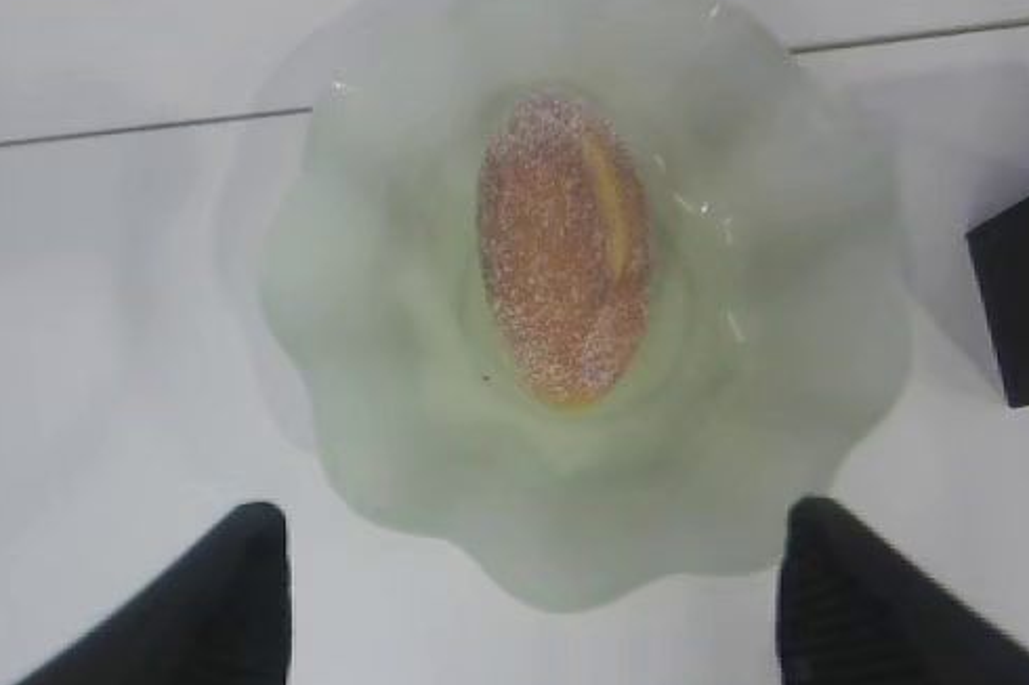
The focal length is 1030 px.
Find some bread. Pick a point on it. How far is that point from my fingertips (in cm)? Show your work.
Where the fingertips would meet: pixel (534, 573), depth ≈ 12.0 cm
Bread: pixel (563, 211), depth ≈ 33.9 cm
Ahead = object depth - fingertip depth = 33.9 - 12.0 = 21.9 cm
Right of the fingertips ≈ 1.4 cm
Down from the fingertips ≈ -6.1 cm
Straight-line distance = √(ahead² + right² + down²) = √(21.9² + 1.4² + (-6.1)²) = 22.8 cm
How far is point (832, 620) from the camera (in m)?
0.102
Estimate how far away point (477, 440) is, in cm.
38.2
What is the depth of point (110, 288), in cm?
39.6
